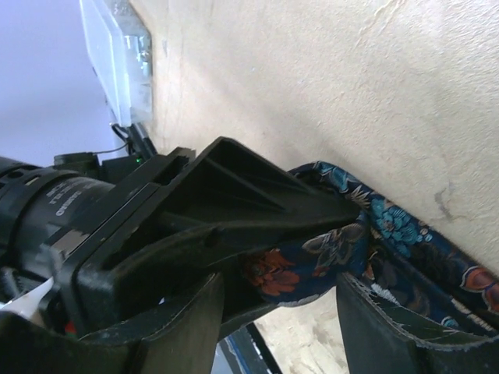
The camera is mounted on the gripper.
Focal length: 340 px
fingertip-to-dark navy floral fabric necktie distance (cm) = 6
